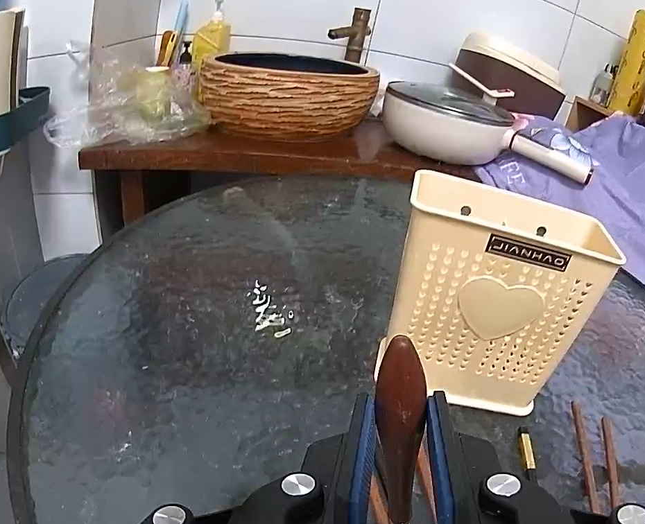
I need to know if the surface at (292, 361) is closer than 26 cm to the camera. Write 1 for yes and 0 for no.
0
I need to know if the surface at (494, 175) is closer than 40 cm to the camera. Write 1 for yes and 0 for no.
0
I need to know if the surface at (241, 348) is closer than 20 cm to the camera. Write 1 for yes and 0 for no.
0
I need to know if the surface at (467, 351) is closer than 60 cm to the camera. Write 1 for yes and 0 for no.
1
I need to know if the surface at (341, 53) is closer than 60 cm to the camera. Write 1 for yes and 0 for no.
0
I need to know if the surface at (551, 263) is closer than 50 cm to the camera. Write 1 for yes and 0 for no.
1
